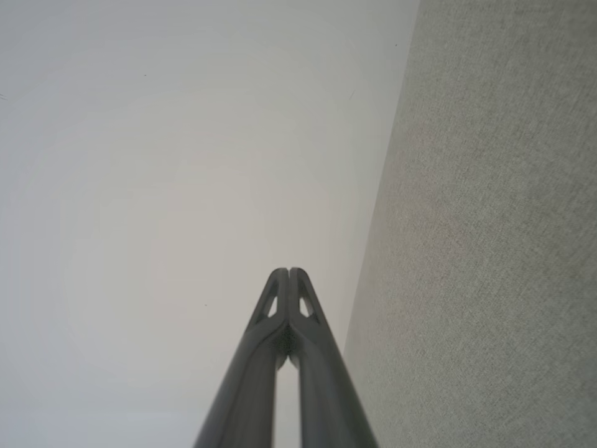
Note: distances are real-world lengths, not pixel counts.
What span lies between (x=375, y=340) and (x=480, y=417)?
202mm

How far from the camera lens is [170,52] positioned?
0.467 meters

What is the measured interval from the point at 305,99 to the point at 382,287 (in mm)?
333

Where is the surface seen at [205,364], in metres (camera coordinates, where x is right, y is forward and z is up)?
(-0.227, 0.750, -0.344)

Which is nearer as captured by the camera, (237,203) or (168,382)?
(237,203)

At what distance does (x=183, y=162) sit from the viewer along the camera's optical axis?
53.2cm

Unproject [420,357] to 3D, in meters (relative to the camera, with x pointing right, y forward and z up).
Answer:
(0.104, 0.265, -0.113)

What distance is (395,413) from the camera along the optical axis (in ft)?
1.065

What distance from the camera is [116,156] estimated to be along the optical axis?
0.517 meters

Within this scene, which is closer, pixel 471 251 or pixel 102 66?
pixel 471 251

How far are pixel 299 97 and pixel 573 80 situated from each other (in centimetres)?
42.9

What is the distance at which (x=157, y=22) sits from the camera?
44.9 centimetres

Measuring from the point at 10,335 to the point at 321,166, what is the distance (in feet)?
2.507

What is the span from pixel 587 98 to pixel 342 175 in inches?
17.62

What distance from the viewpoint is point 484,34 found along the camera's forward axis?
0.622 feet

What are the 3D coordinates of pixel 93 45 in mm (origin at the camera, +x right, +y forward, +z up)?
(-308, 443, 268)

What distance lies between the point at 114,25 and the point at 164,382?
2.521 feet

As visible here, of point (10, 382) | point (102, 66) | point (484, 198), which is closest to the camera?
point (484, 198)

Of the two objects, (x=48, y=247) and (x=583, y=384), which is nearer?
(x=583, y=384)

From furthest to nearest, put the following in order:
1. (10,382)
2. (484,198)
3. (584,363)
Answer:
(10,382)
(484,198)
(584,363)

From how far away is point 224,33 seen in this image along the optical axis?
1.535 ft

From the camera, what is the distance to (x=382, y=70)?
515 mm

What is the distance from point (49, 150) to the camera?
1.633 feet
